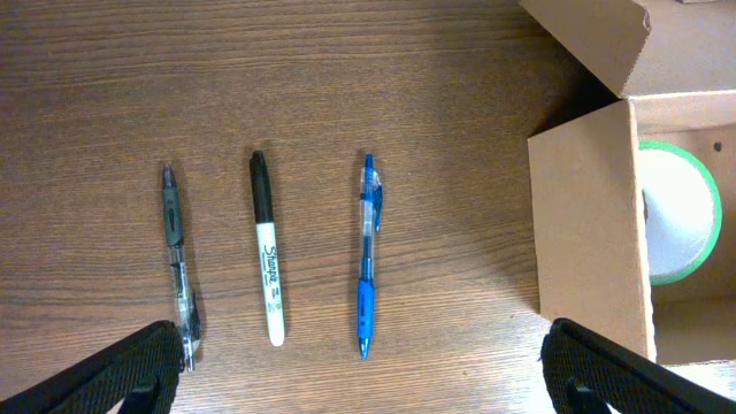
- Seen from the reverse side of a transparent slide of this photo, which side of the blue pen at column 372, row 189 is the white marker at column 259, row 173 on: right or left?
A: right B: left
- A
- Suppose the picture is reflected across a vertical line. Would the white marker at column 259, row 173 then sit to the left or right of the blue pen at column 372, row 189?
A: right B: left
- A
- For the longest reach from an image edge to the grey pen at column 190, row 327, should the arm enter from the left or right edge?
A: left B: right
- B
